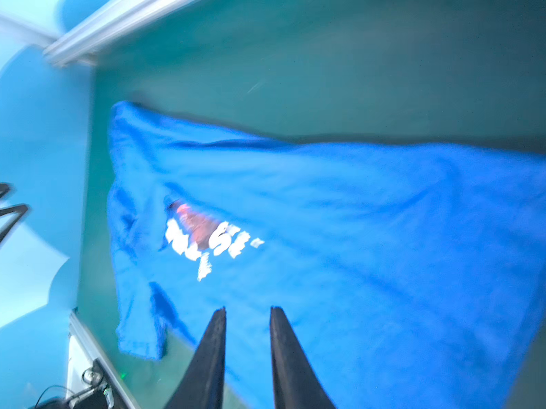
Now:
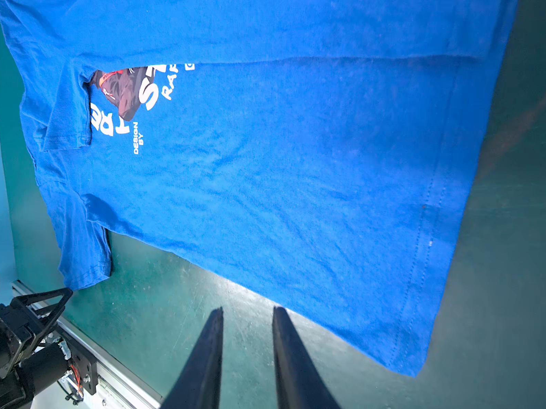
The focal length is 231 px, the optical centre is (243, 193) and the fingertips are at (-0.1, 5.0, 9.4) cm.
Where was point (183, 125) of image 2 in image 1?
[245, 279]
